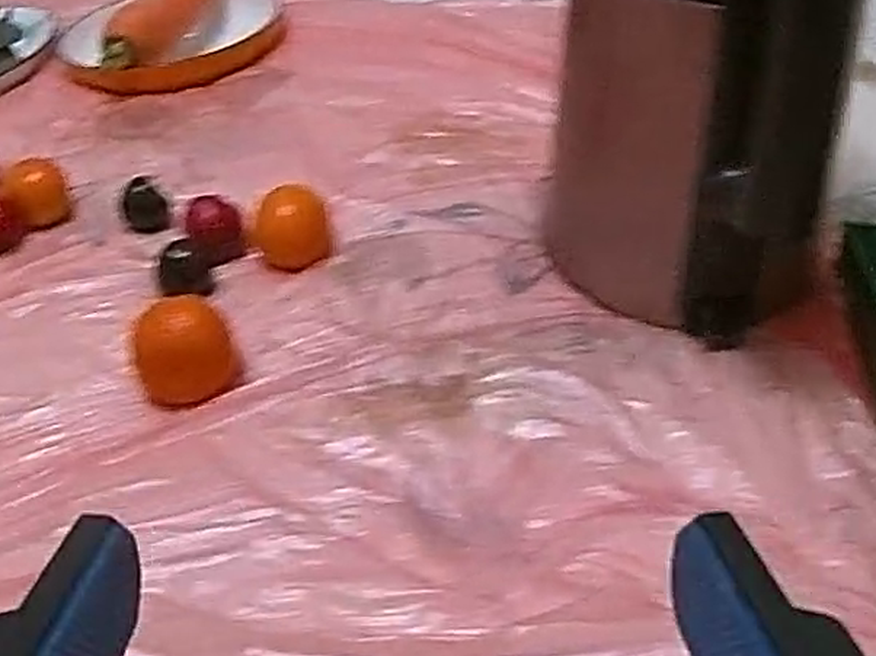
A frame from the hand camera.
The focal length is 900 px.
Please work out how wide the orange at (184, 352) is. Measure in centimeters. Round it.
4

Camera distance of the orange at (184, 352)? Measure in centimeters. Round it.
35

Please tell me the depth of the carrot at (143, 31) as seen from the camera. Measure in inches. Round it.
23

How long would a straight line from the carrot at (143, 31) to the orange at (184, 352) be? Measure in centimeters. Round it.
33

